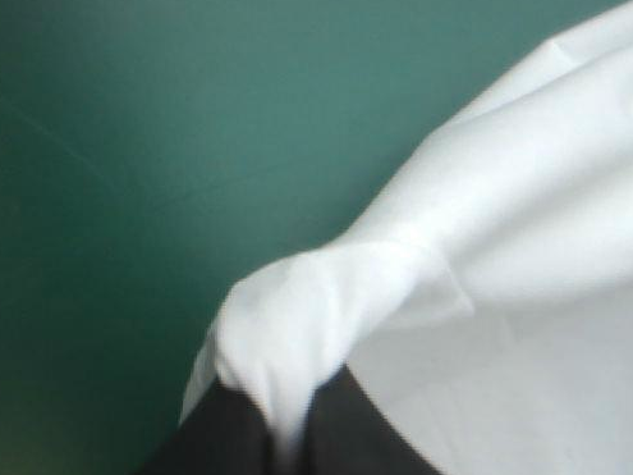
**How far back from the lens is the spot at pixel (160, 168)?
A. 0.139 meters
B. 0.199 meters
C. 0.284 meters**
C.

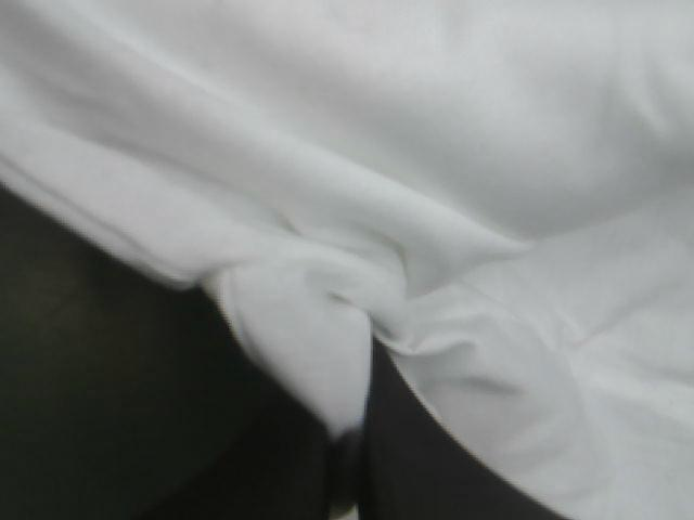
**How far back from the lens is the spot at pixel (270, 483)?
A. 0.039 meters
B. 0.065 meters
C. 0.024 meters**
B.

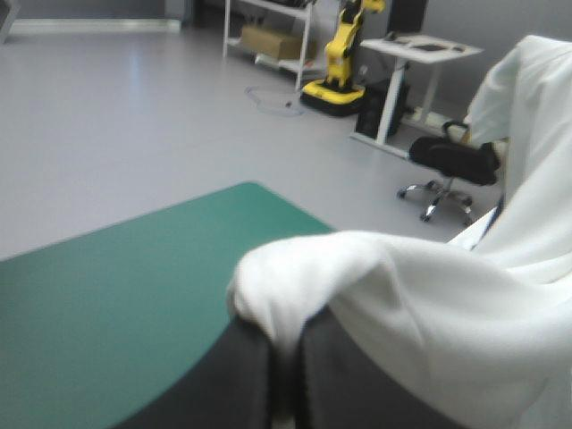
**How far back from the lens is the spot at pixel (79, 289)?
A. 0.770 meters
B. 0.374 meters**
A.

